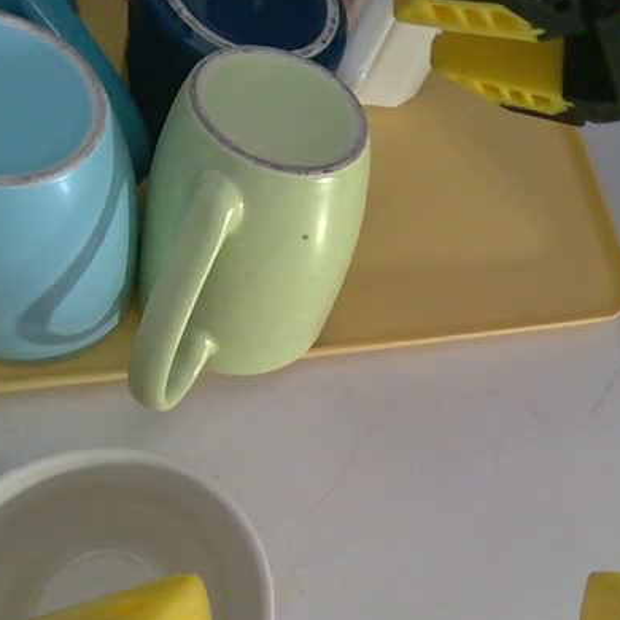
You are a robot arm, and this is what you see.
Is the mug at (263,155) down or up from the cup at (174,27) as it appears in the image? Down
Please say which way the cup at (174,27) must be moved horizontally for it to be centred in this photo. Right
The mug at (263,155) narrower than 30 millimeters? No
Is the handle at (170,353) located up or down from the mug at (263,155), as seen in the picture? Down
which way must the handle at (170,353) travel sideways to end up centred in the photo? Right
